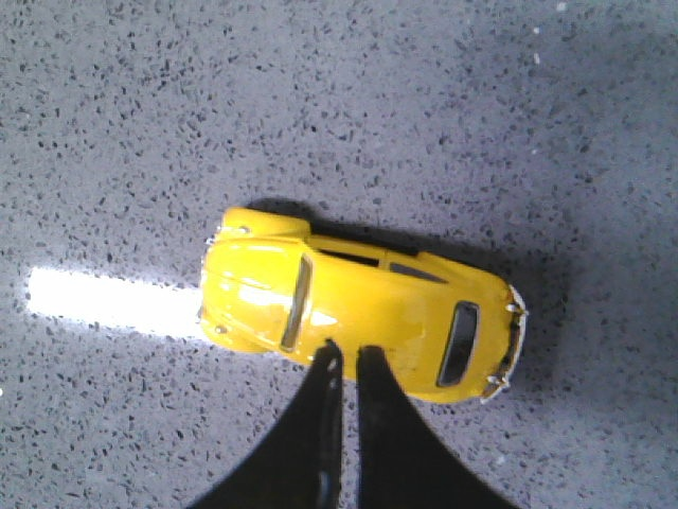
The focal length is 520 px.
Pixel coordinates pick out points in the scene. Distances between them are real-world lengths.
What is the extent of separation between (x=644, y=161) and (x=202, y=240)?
156 mm

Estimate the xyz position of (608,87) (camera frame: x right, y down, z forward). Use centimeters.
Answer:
(9.0, -5.3, 17.7)

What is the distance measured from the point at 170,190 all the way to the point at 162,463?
0.101m

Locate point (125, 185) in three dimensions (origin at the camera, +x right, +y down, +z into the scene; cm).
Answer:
(-7.9, -2.1, 19.0)

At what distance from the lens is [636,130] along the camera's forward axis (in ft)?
0.582

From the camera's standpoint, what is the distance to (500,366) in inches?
6.52

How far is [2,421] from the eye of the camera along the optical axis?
197 millimetres

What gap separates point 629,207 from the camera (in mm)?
179

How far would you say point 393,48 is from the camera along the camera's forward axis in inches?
7.17

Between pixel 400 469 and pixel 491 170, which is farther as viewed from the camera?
pixel 491 170

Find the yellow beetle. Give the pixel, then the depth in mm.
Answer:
(360, 313), 147 mm

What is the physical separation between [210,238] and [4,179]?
79mm

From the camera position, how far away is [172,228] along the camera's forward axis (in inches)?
7.46

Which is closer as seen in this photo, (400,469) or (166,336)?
(400,469)

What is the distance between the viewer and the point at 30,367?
19.5 centimetres

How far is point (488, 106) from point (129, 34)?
5.12 inches

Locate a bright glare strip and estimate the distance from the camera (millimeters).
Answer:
(107, 297), 192 millimeters

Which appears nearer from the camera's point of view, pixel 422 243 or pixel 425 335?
pixel 425 335

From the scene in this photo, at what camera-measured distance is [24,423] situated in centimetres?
19.6
